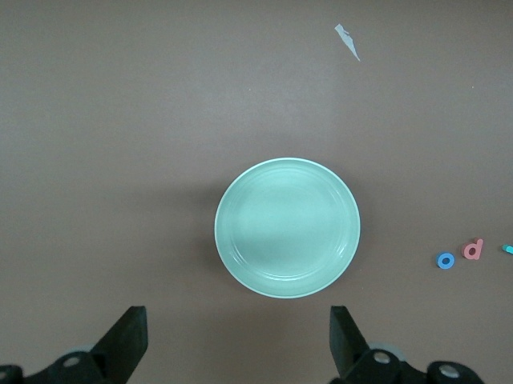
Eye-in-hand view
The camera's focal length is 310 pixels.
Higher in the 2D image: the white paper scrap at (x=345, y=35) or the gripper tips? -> the white paper scrap at (x=345, y=35)
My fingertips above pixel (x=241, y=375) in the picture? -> yes
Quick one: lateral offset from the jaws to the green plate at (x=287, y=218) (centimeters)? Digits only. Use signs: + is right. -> 5.0
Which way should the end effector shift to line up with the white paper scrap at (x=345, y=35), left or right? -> right
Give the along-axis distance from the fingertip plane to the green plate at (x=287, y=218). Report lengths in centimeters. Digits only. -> 27.8
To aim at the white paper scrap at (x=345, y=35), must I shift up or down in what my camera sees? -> up
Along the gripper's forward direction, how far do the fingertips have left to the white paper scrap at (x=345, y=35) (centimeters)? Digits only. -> 26.8
